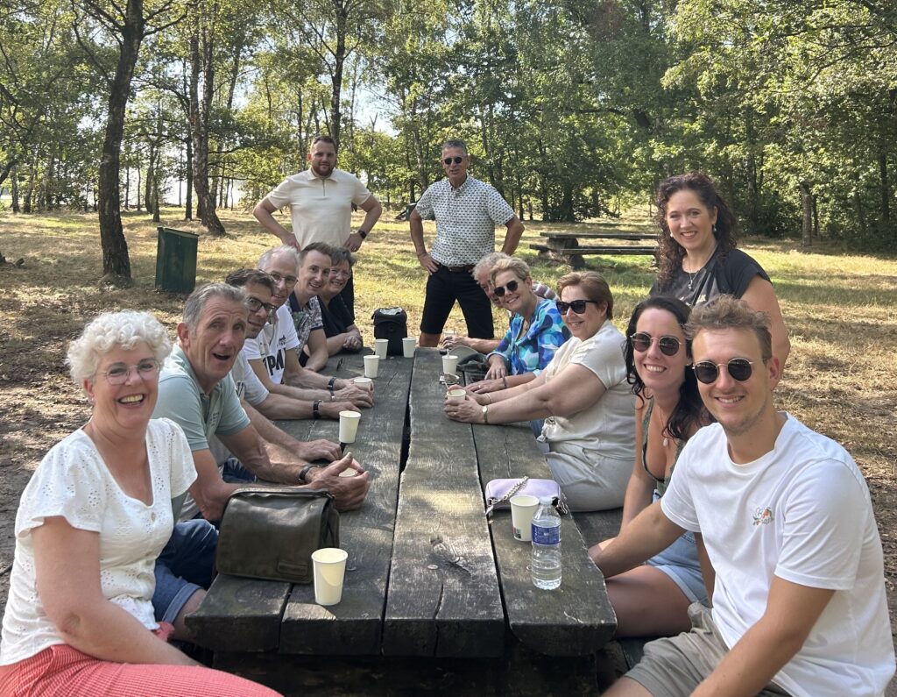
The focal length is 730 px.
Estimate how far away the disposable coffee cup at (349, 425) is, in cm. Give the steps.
Endpoints: (350, 410), (347, 444)
Actual span ≈ 14.6 cm
Span in pixels = √((350 − 347)² + (444 − 410)²) = 34 px
Distance = focal length × actual span / span in pixels = 730 × 14.6 / 34 = 313.5 cm
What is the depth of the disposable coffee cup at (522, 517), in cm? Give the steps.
Endpoints: (526, 494), (518, 540)
Actual span ≈ 14.3 cm
Span in pixels = √((526 − 518)² + (540 − 494)²) = 47 px
Distance = focal length × actual span / span in pixels = 730 × 14.3 / 47 = 222.1 cm
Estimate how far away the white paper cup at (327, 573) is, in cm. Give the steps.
Endpoints: (329, 547), (333, 606)
Actual span ≈ 14.8 cm
Span in pixels = √((333 − 329)² + (606 − 547)²) = 59 px
Distance = focal length × actual span / span in pixels = 730 × 14.8 / 59 = 183.1 cm
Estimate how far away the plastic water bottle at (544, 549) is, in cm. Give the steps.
Endpoints: (546, 497), (546, 590)
Actual span ≈ 25.6 cm
Span in pixels = 590 − 497 = 93 px
Distance = focal length × actual span / span in pixels = 730 × 25.6 / 93 = 200.9 cm
